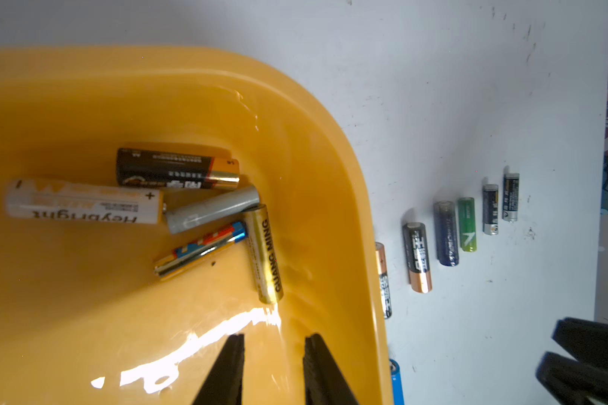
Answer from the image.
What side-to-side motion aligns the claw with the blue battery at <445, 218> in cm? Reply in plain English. Taken left-right from the claw, the blue battery at <445, 218> is located 12.8cm to the right.
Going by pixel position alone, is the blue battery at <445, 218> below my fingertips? No.
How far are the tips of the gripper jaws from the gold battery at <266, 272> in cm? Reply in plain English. The gap from the gripper tips to the gold battery at <266, 272> is around 3.9cm.
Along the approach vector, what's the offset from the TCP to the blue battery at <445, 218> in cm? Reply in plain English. Measured along the approach axis, the fingertips are short of the blue battery at <445, 218> by 10.2cm.
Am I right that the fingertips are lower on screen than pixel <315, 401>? No.
